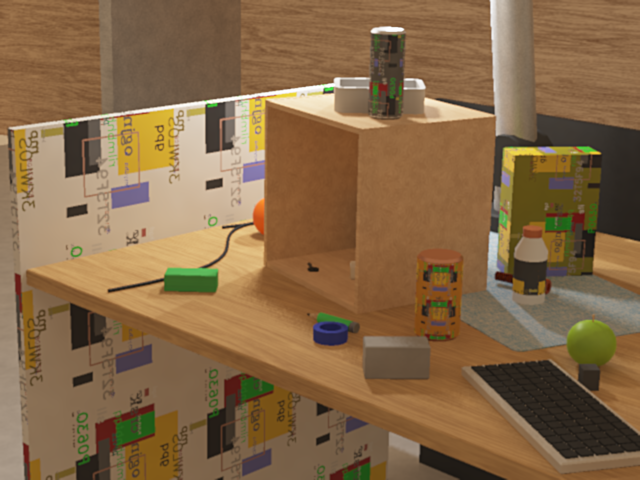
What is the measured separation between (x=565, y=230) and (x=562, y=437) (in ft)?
2.29

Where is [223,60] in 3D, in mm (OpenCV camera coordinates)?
(-351, -653, 4572)

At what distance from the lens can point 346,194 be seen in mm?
2185

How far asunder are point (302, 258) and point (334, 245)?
2.95 inches

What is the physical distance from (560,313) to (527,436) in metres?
0.48

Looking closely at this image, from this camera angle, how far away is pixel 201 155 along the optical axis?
7.628 feet

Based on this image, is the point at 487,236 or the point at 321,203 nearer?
the point at 487,236

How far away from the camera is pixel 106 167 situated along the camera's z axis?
2175 mm

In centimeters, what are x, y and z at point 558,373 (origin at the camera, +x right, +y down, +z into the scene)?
(31.2, 17.4, 164.1)

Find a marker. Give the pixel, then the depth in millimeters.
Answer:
[327, 317], 1847 millimeters

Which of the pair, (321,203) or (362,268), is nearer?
(362,268)

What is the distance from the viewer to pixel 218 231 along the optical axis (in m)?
2.35

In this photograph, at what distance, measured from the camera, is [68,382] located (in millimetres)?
2210

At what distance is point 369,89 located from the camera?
75.09 inches

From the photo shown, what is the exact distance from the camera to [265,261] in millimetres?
2133

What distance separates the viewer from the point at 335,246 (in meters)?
2.20

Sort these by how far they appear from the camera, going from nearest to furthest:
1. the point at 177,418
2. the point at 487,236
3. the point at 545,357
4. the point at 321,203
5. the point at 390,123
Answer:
the point at 545,357 < the point at 390,123 < the point at 487,236 < the point at 321,203 < the point at 177,418

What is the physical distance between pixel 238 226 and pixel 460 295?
67.9 centimetres

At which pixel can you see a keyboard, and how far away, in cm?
(557,415), 150.9 cm
